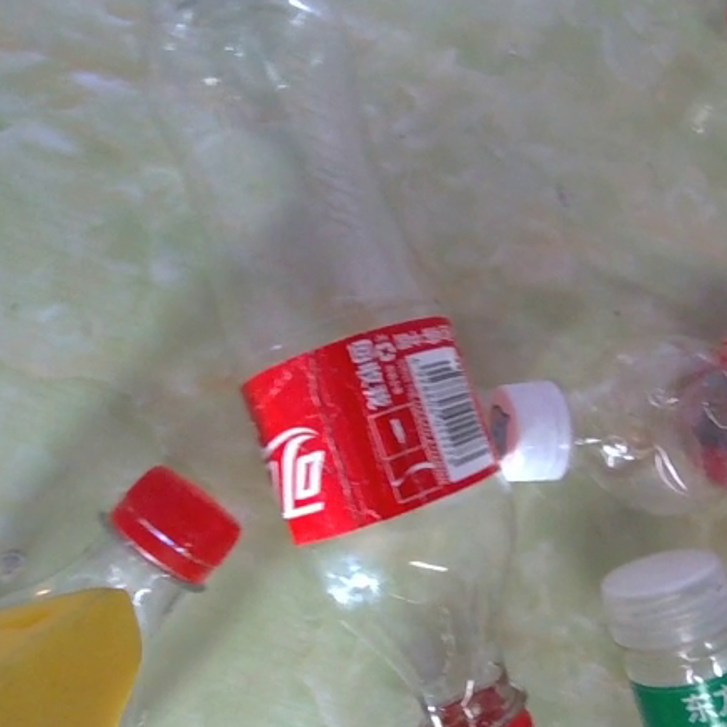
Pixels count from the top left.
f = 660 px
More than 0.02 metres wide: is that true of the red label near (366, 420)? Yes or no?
yes

